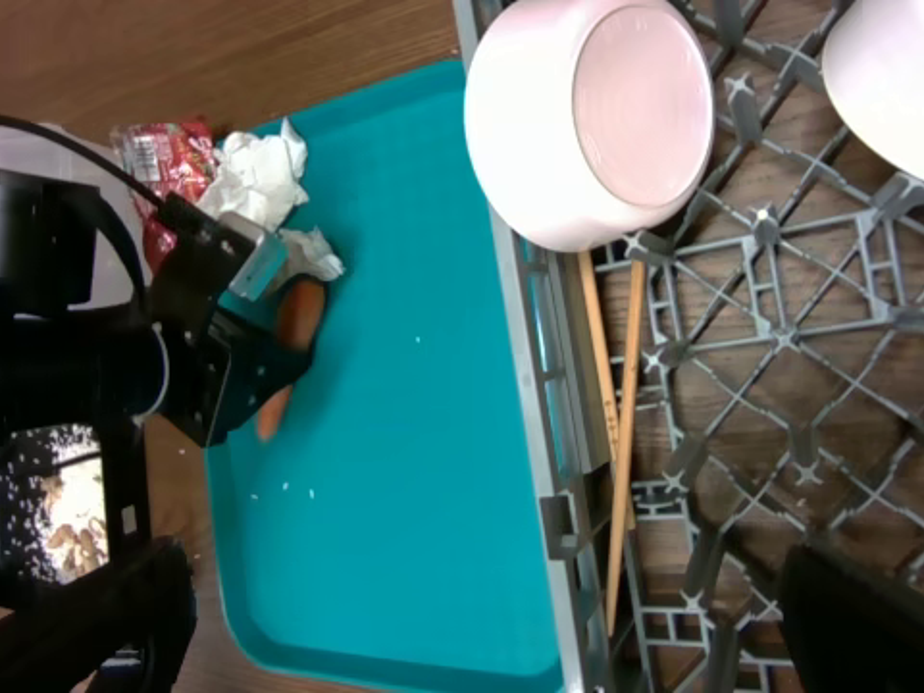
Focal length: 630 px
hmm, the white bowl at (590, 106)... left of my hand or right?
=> right
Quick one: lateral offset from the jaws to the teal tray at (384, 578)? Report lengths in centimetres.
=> left 7.5 centimetres
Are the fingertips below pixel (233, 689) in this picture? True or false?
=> false
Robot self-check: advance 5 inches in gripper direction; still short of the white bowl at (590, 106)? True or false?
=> true
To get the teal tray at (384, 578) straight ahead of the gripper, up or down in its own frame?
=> down
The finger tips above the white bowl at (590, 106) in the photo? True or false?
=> false
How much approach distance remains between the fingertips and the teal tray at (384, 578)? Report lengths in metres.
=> 0.263 metres
